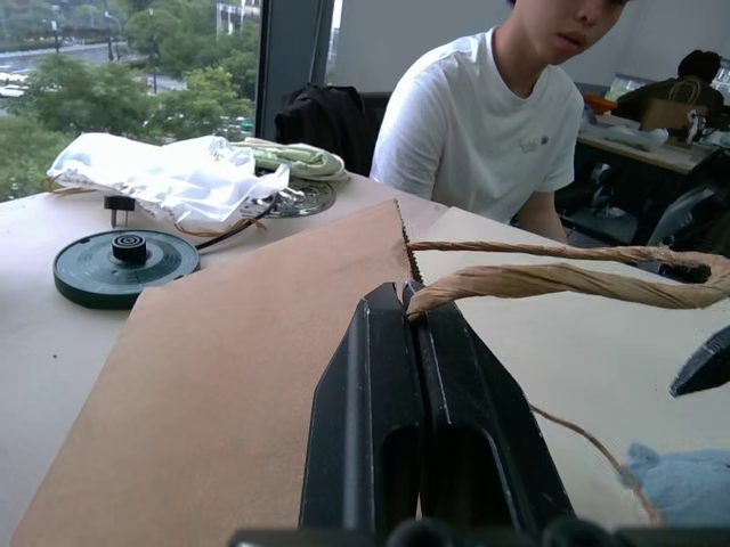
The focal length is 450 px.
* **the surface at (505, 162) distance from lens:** 34.4 in
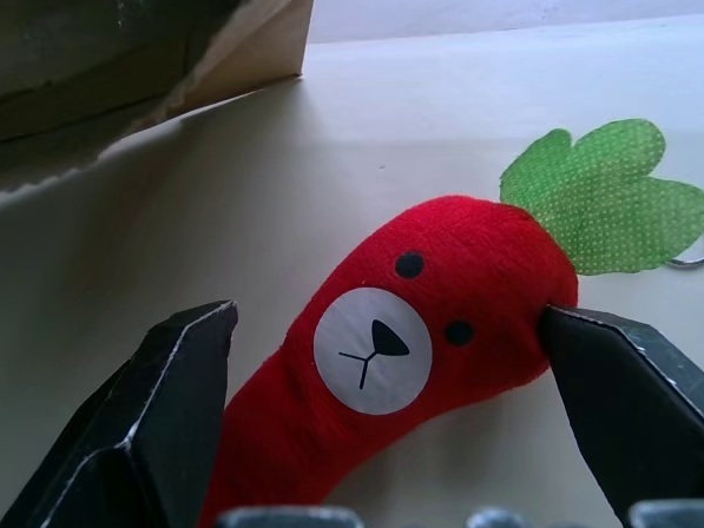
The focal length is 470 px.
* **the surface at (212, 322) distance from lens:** 3.5 in
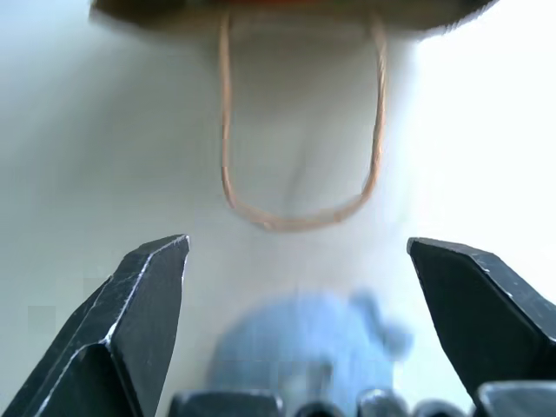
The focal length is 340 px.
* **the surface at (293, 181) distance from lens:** 7.7 in
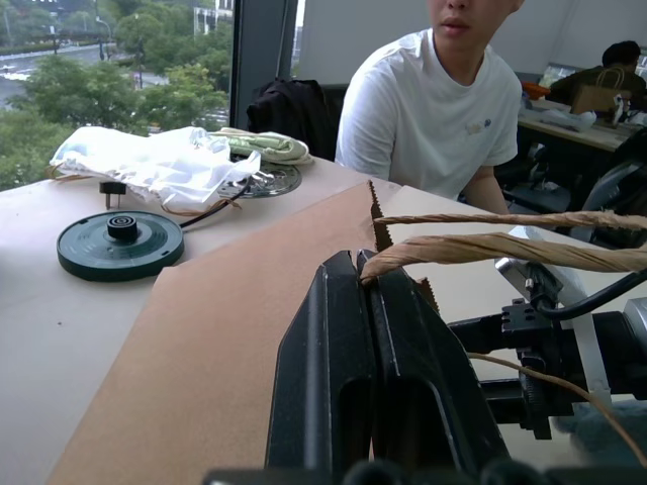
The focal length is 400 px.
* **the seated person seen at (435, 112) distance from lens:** 33.2 in
